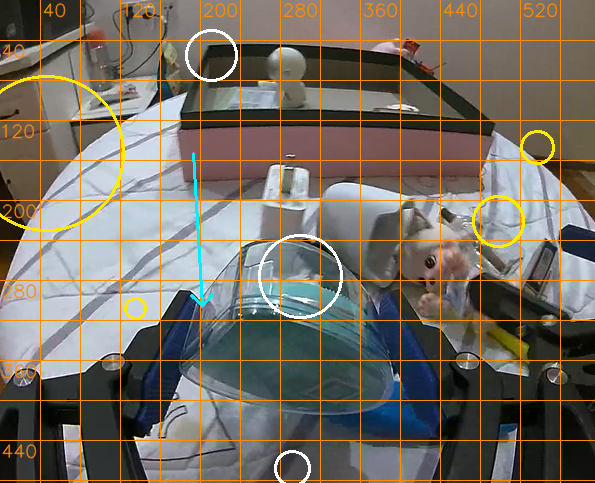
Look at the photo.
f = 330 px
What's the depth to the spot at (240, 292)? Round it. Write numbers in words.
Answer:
Nine centimetres
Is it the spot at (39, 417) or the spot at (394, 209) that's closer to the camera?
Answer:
The spot at (39, 417)
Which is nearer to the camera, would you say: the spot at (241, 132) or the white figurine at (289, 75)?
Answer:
The spot at (241, 132)
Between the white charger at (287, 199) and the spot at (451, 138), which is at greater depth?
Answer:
The spot at (451, 138)
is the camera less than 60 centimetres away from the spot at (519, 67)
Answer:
No
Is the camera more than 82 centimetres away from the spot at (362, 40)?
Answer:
Yes
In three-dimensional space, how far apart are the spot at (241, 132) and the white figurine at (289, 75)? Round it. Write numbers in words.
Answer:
Fourteen centimetres
